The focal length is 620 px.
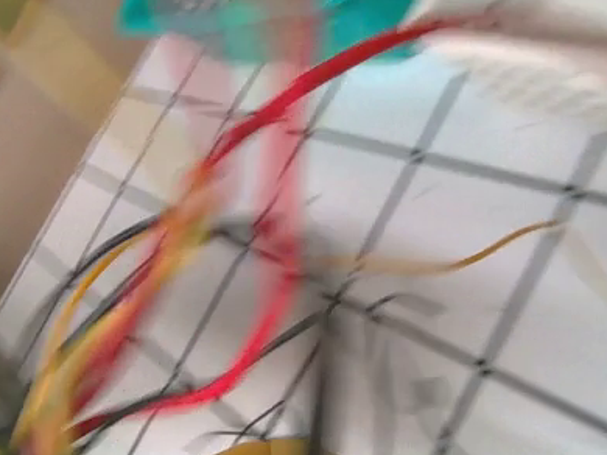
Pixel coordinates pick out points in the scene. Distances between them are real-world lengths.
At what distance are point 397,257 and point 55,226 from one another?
0.420m

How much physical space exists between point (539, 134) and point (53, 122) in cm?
55.5

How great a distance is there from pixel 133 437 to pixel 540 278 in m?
0.298

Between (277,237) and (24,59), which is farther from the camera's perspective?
(24,59)

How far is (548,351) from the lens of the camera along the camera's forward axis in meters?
0.295

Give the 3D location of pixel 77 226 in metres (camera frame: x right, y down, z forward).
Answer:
(-0.231, -0.001, 0.610)

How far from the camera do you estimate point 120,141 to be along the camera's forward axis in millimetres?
629

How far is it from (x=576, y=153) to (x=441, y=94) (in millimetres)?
100

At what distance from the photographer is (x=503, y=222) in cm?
33.7

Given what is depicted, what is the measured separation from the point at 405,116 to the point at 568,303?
167 millimetres

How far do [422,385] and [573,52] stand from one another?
0.174 metres

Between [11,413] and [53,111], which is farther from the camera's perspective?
[53,111]

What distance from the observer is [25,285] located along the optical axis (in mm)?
625

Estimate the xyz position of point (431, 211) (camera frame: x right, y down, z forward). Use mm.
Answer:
(75, -9, 367)

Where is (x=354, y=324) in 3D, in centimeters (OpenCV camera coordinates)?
(2.9, 5.8, 36.5)

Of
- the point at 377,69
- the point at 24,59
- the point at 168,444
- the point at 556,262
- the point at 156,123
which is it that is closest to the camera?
the point at 556,262

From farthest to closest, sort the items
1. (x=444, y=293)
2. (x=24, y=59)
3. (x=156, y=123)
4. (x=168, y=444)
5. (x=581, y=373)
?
(x=24, y=59)
(x=156, y=123)
(x=168, y=444)
(x=444, y=293)
(x=581, y=373)

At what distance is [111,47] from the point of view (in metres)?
0.727

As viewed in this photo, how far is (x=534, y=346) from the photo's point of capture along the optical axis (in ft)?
0.984

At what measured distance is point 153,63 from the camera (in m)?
0.658

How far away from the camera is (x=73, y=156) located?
719mm

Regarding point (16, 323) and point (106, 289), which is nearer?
point (106, 289)

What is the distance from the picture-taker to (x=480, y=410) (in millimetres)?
301
